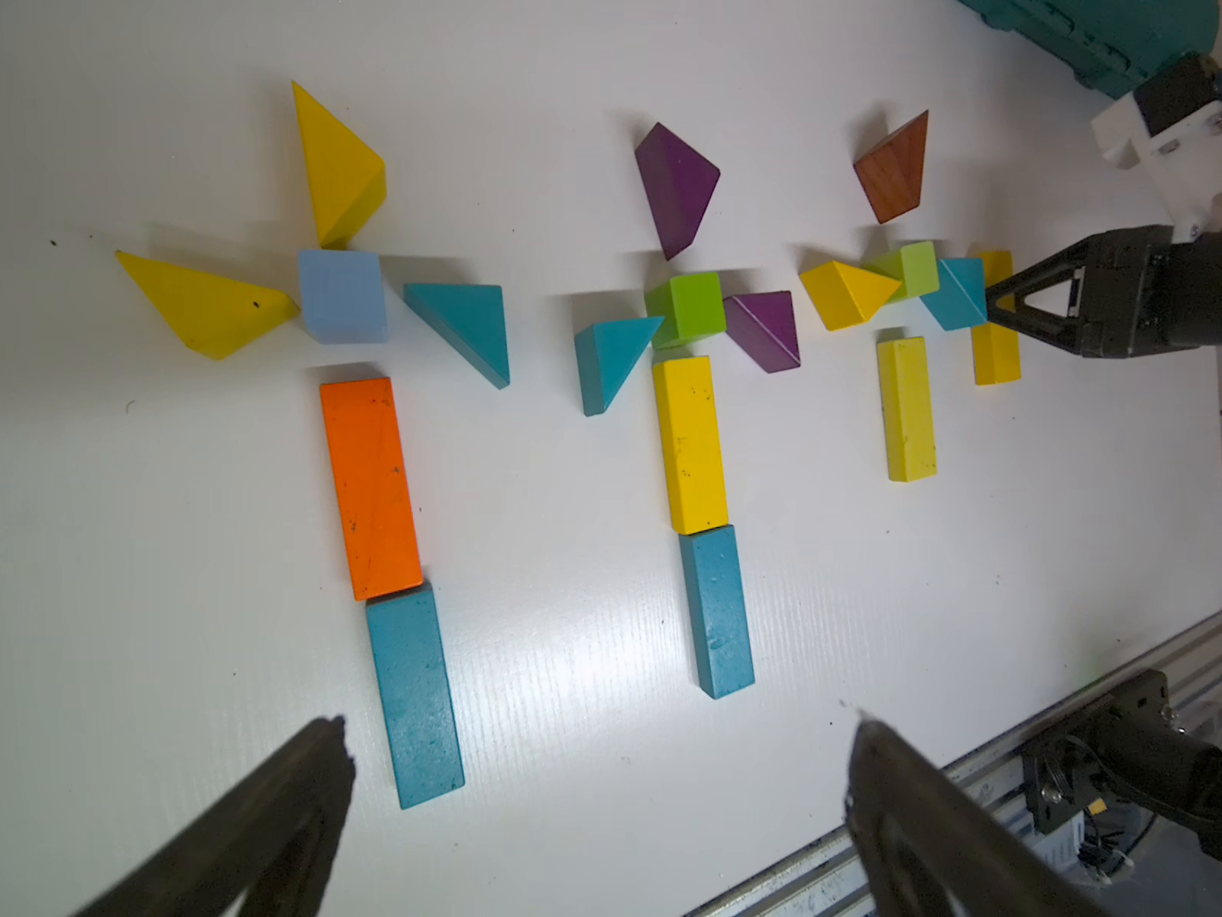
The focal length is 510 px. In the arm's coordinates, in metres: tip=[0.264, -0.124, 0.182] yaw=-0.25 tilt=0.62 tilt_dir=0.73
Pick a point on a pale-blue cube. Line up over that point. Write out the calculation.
Pale-blue cube: at (342, 296)
Spot straight below the gripper: (471, 576)
Error right in the picture ≈ -0.056 m
Error up in the picture ≈ 0.115 m
Picture right, in the arm's axes = (cos(yaw), sin(yaw)) = (cos(-0.25), sin(-0.25)) = (0.969, -0.247)
Picture up, in the arm's axes = (-sin(yaw), cos(yaw)) = (0.247, 0.969)
Move = error right × picture right + error up × picture up = -0.056 × (0.969, -0.247) + 0.115 × (0.247, 0.969) = (-0.026, 0.125) m
Goal = tip + move = (0.264, -0.124) + (-0.026, 0.125) = (0.238, 0.001) m
Distance to move = √((-0.026)² + 0.125²) = 0.128 m
Lined up to begin with (within 0.02 m)? 0.128 ≥ 0.02, so no
